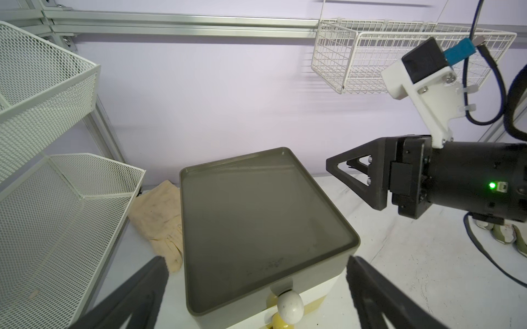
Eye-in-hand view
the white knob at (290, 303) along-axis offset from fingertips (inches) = 2.0
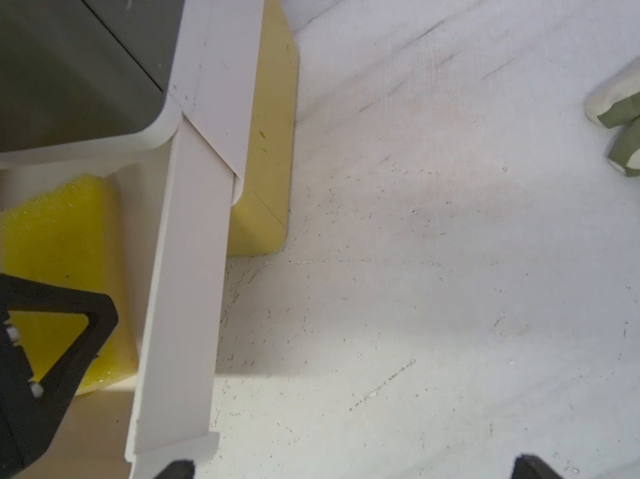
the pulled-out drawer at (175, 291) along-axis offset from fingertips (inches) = 3.1
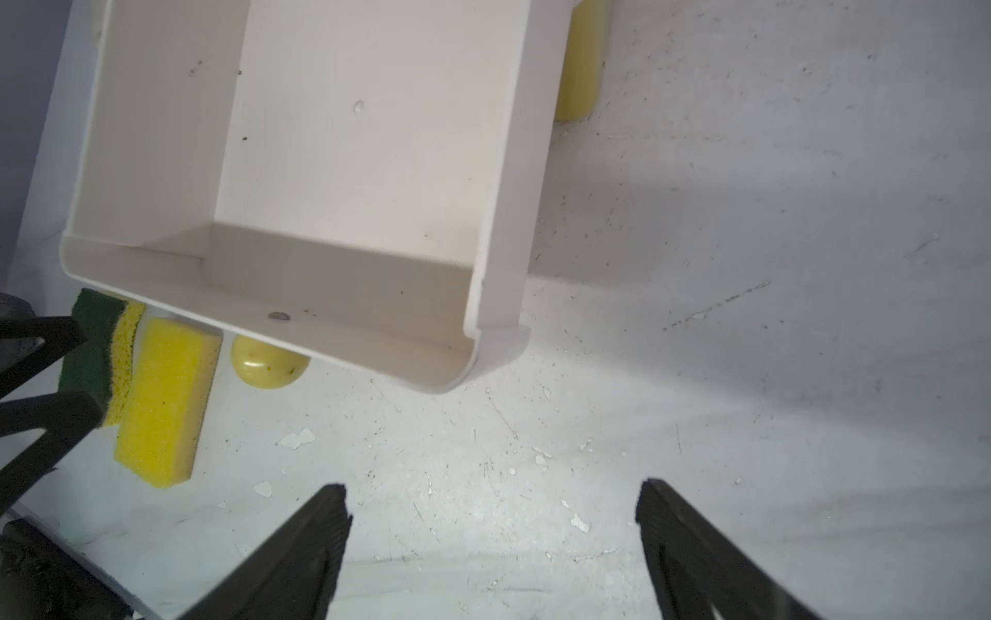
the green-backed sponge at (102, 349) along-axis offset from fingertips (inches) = 7.8
